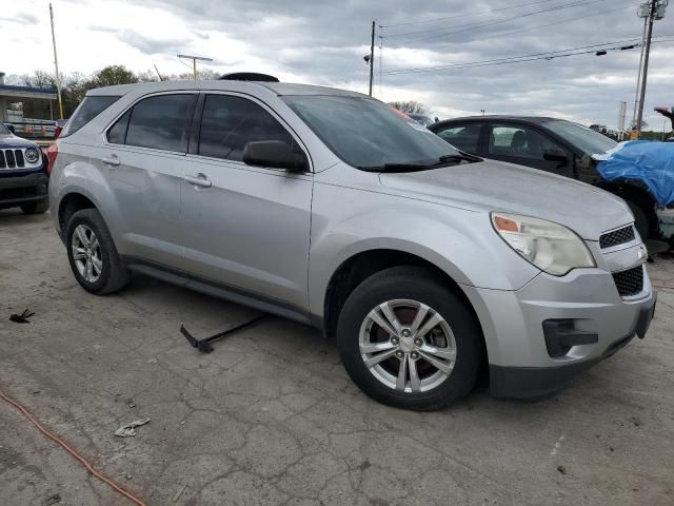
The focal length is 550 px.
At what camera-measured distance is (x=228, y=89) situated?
3807 millimetres

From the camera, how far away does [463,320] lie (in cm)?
270

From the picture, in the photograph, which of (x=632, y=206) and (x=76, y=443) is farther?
(x=632, y=206)

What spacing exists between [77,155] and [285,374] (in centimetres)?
276

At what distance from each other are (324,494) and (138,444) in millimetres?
984

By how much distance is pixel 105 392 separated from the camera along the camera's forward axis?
10.4 ft

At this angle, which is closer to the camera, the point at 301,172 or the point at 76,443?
the point at 76,443

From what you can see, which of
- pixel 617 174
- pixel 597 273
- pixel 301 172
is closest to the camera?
pixel 597 273

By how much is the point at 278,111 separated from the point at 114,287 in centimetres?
231

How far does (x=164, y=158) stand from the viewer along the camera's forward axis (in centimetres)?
401

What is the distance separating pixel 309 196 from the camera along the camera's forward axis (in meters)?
3.21

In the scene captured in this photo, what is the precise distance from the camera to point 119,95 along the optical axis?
4.61 m

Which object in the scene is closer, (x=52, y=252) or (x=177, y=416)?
(x=177, y=416)

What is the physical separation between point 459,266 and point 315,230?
908 mm

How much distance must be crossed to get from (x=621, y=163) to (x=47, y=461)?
6.31 metres

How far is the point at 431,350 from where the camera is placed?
284 cm

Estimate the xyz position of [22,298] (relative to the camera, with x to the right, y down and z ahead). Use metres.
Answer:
(-2.73, 0.40, 4.75)

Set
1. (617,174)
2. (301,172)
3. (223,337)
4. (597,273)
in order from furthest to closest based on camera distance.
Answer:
(617,174) → (223,337) → (301,172) → (597,273)

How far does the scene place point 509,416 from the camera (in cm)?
301

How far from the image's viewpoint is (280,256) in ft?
11.0

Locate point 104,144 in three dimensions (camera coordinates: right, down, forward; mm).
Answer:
(-1897, -882, 4477)

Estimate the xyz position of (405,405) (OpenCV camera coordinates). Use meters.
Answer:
(0.37, 0.83, 2.97)

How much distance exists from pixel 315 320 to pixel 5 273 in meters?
3.88
